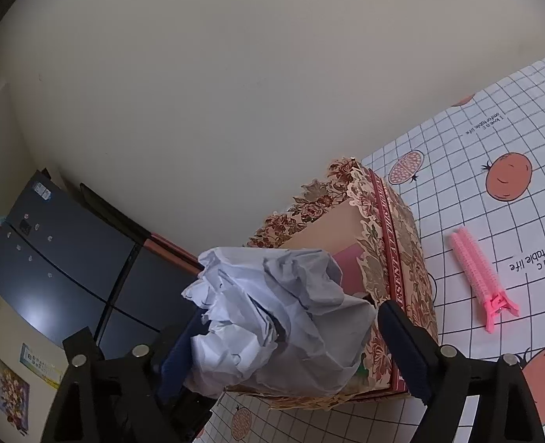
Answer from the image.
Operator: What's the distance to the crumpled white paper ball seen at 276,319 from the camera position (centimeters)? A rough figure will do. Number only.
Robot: 9
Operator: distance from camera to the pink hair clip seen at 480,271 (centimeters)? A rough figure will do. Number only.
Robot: 14
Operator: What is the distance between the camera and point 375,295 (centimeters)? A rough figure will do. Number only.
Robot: 13
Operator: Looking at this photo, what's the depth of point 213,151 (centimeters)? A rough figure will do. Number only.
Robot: 70
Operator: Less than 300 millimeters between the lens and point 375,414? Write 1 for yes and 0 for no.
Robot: 1
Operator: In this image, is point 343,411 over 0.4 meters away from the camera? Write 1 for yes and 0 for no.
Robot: 0
